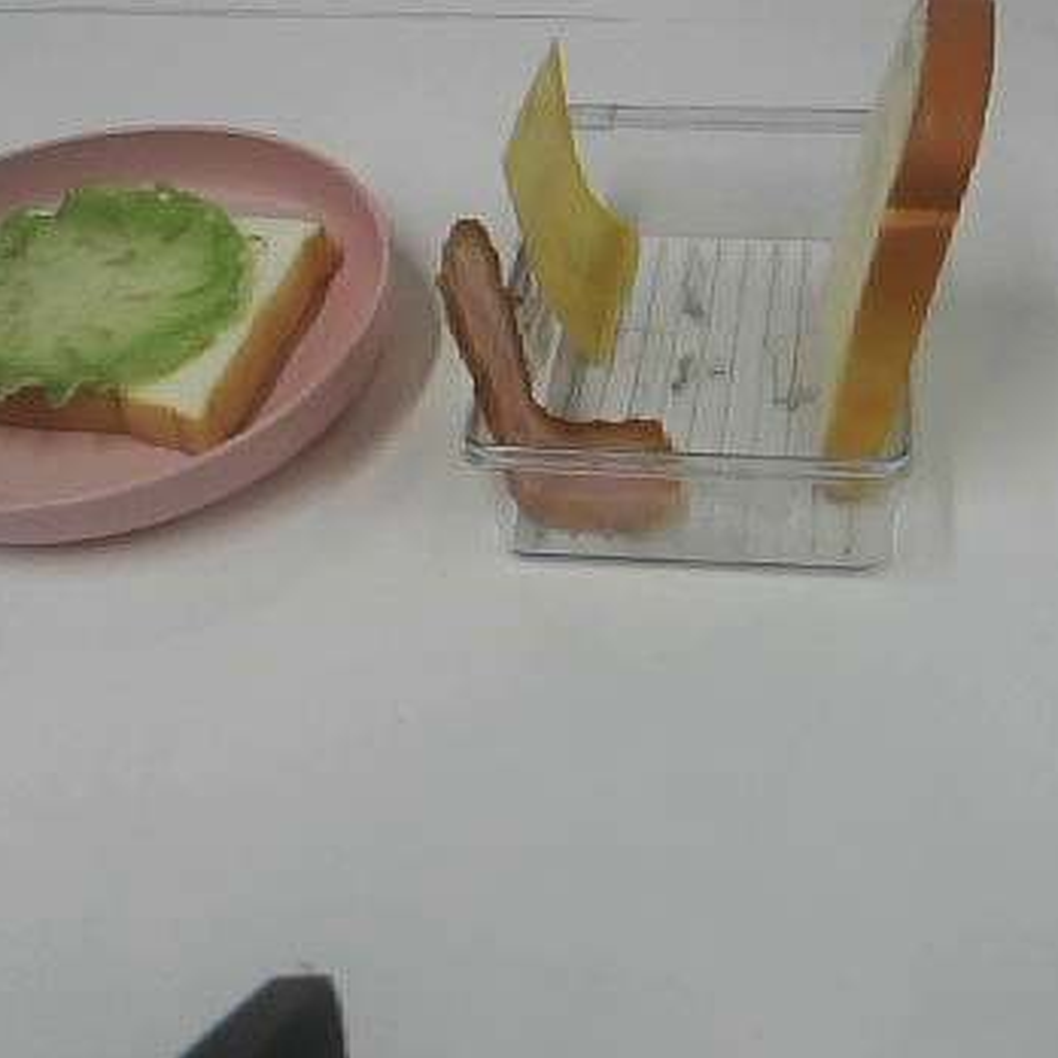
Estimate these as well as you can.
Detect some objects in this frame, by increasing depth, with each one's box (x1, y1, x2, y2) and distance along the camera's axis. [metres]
- bacon strip: [438, 219, 681, 535]; 0.445 m
- yellow cheese slice: [505, 43, 638, 362]; 0.539 m

